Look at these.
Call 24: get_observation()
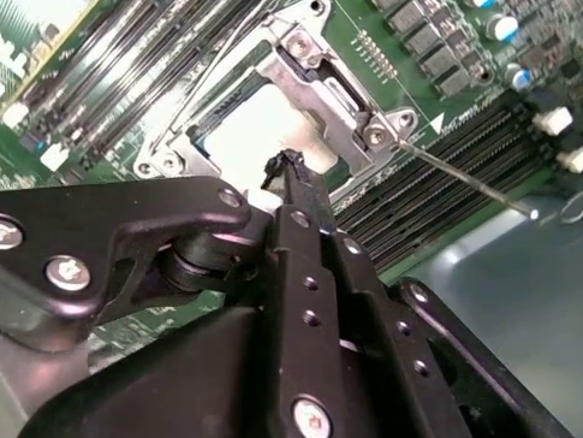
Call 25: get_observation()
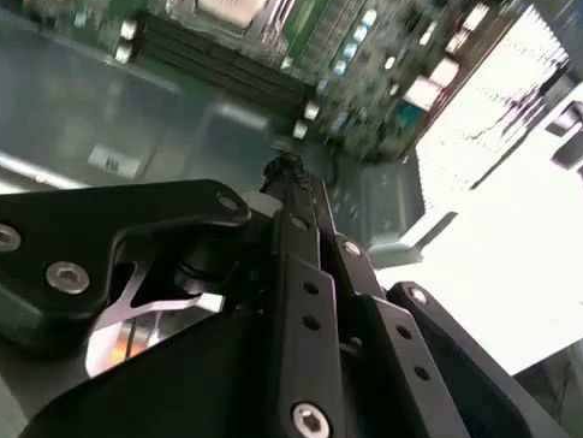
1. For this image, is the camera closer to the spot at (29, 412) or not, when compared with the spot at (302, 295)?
yes
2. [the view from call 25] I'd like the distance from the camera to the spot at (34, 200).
roughly 8.3 cm
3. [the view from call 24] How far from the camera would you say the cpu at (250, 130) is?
roughly 18.7 cm
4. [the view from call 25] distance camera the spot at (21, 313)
roughly 6.6 cm
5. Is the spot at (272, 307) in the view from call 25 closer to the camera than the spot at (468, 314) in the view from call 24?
yes
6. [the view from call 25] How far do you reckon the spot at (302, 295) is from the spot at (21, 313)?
roughly 4.8 cm
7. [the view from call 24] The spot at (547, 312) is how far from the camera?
roughly 17.5 cm
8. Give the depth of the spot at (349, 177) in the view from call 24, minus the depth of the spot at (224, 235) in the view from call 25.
9.2 cm
